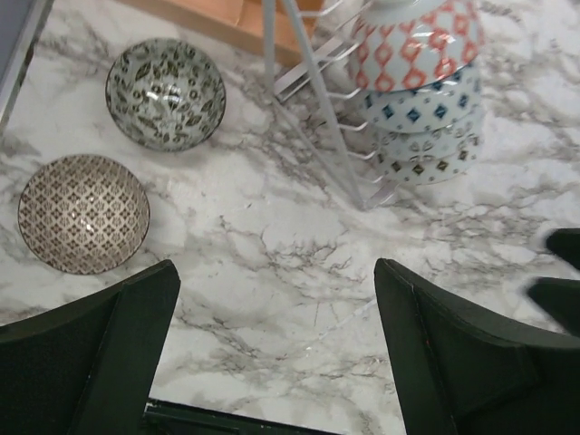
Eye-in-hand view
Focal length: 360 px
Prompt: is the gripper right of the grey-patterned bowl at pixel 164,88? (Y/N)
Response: Y

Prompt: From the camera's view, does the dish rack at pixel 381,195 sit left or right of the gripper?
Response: right

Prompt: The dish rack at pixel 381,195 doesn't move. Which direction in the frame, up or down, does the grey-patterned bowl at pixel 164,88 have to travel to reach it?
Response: down

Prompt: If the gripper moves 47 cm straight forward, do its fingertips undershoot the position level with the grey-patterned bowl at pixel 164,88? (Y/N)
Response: N

